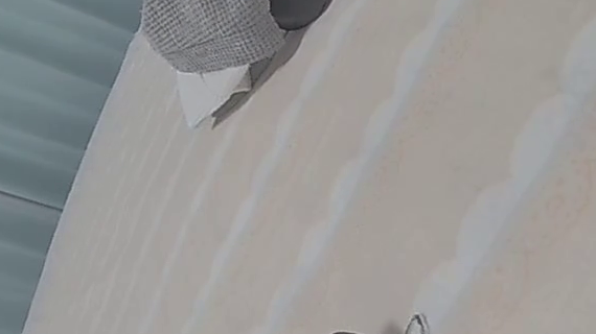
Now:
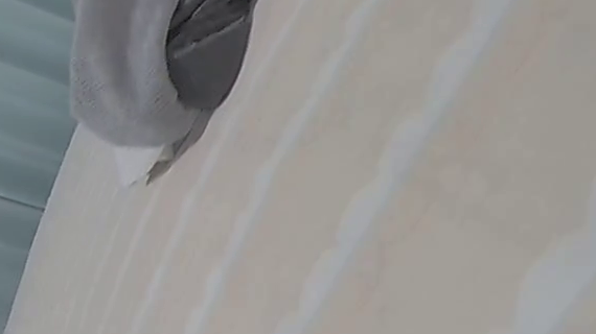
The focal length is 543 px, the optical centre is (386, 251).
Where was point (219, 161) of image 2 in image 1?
[330, 65]
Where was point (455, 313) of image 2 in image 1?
out of view
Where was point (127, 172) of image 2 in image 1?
[192, 111]
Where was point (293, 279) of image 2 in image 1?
[491, 141]
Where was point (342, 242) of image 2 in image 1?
[569, 81]
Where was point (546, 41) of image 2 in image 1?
out of view
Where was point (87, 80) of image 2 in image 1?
out of view
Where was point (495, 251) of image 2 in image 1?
out of view
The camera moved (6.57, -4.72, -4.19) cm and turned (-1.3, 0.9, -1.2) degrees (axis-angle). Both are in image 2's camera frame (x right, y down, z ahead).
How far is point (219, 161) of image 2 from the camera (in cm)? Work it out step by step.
In image 1: (330, 65)
Lens distortion: too large to triangulate
Estimated depth ≈ 29.9 cm
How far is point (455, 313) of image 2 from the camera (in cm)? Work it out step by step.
In image 1: out of view, so can't triangulate
Estimated depth ≈ 14.0 cm
